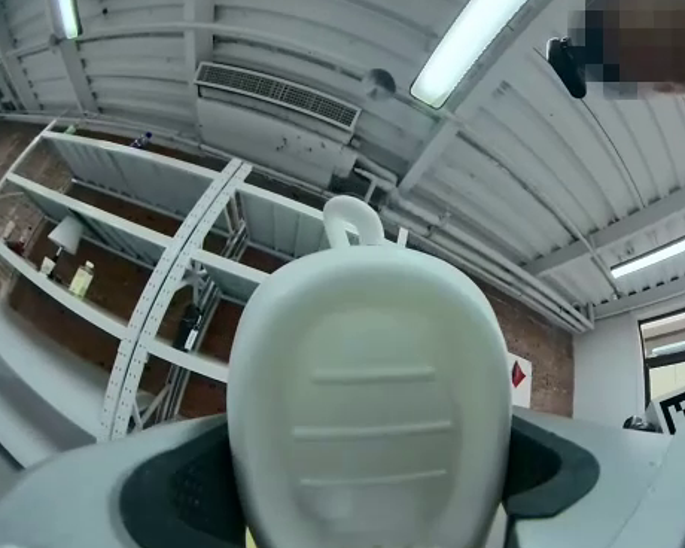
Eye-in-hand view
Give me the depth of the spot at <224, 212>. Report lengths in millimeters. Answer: 1299
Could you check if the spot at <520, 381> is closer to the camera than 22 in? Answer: nope
